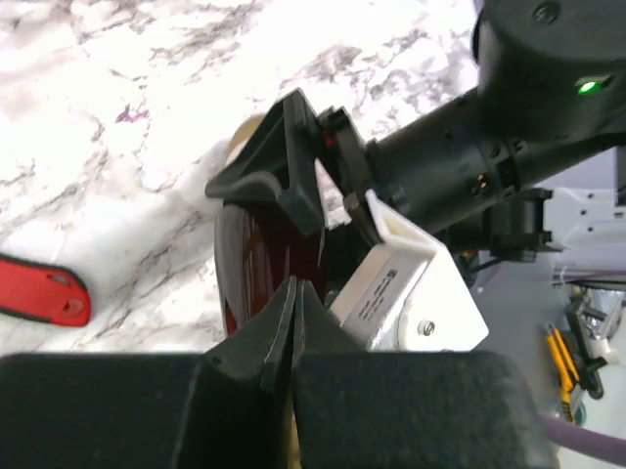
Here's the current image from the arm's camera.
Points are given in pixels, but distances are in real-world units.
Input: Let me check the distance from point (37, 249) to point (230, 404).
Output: My estimate is 28.7 cm.
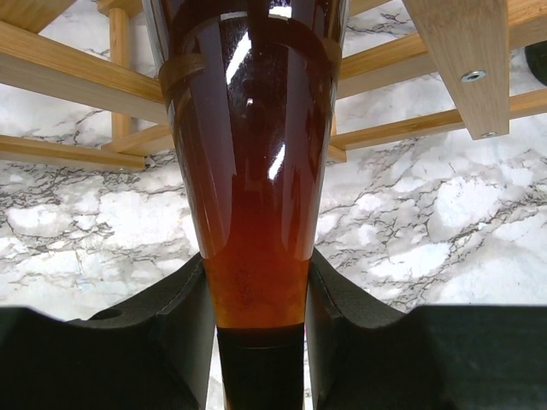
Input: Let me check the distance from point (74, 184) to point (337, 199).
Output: My estimate is 19.5 cm.
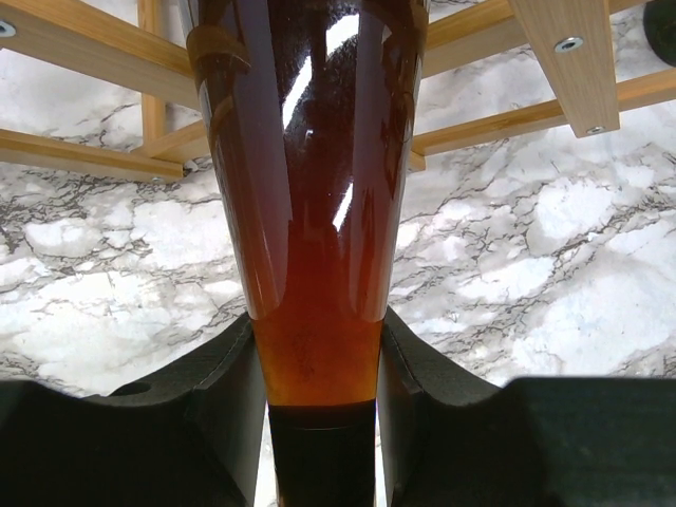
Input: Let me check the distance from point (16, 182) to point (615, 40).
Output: My estimate is 42.3 cm.
